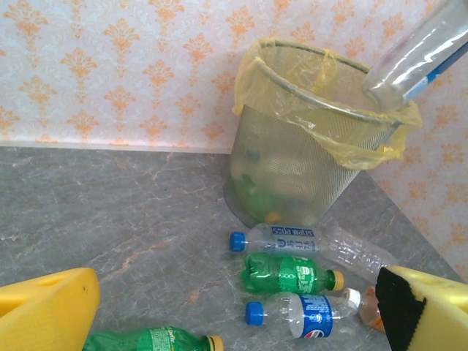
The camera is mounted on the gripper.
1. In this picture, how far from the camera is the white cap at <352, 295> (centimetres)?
about 43.8 cm
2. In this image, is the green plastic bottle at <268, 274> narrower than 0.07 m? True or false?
true
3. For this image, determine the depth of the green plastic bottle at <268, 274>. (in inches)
about 16.5 in
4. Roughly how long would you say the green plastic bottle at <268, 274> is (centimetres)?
about 16.0 cm
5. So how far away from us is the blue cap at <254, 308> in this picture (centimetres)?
about 38.7 cm
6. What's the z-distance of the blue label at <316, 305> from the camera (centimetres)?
about 39.2 cm
